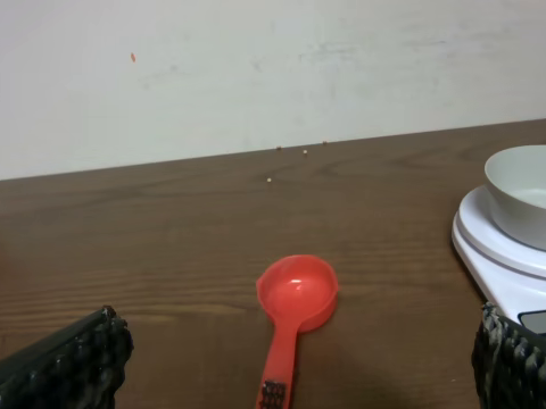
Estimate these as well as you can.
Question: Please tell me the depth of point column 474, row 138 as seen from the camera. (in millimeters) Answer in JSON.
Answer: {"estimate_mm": 551}

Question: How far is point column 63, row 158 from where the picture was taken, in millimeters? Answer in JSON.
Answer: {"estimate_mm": 635}

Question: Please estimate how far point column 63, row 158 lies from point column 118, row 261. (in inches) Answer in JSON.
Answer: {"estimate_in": 12.7}

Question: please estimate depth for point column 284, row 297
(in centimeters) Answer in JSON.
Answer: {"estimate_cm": 31.7}

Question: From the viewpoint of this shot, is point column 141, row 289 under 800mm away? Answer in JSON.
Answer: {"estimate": true}

